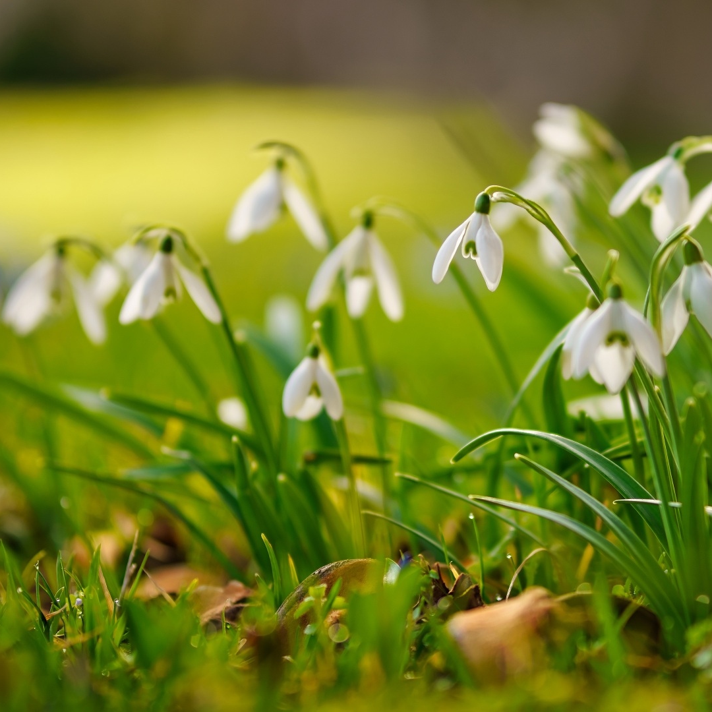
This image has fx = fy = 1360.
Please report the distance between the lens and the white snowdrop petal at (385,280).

It's about 36.2 cm away.

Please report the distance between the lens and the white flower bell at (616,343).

It's about 27.7 cm away.

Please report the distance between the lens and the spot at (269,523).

It's about 35.8 cm away.

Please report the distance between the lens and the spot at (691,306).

It's about 28.6 cm away.

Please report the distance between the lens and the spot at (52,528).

It's about 41.5 cm away.

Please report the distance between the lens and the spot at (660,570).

It's about 30.8 cm away.

